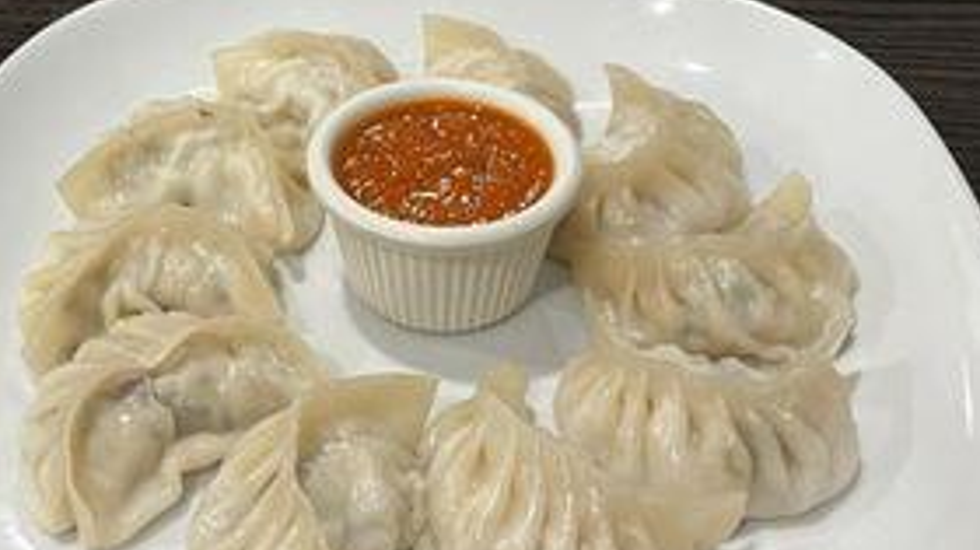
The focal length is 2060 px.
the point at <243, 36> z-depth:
59.8 cm
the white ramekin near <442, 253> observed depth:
48.9 cm
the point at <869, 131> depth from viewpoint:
54.0 cm
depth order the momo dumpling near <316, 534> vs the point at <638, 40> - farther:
The point at <638, 40>
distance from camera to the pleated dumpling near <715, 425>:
47.0 cm
